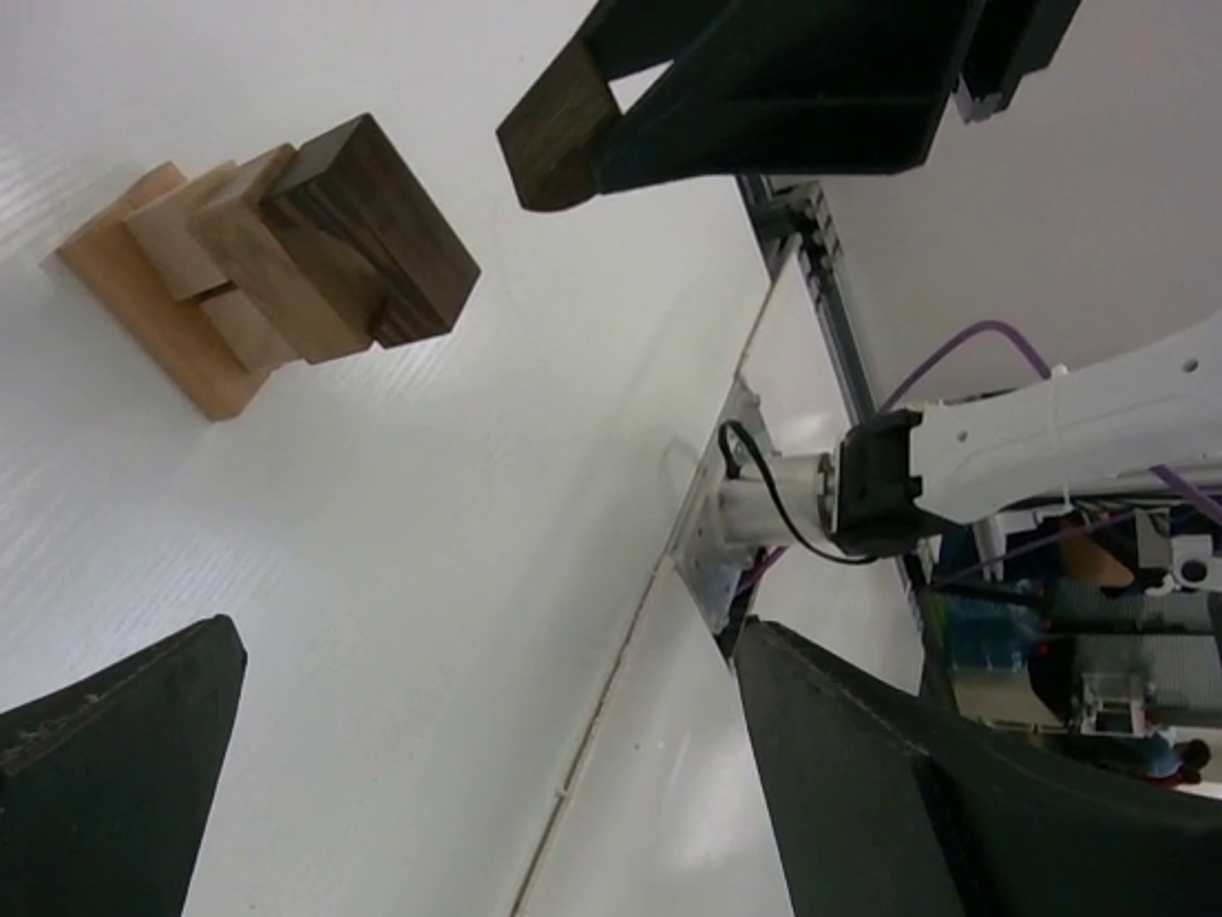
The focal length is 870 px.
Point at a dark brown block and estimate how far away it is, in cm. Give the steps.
Position in the image: (345, 208)
Opposite edges: (303, 148), (438, 334)
Span in pixels = sqrt((438 - 303)^2 + (334 - 148)^2) = 230 px
Actual span: about 6.4 cm
Depth = focal length * actual span / span in pixels = 870 * 6.4 / 230 = 24.2 cm
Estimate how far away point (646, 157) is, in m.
0.212
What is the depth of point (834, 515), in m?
0.586
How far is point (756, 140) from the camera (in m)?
0.211
